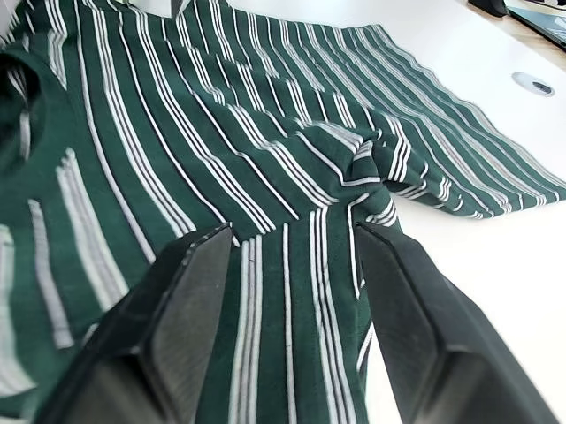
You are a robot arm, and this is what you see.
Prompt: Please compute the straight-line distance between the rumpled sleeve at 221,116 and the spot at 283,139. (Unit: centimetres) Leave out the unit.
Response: 5

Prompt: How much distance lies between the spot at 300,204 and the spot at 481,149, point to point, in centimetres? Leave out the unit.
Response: 20

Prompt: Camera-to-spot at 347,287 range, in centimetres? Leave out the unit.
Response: 13

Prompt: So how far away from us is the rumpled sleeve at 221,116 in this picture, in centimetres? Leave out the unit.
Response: 20

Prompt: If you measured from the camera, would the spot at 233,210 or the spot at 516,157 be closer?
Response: spot at 233,210

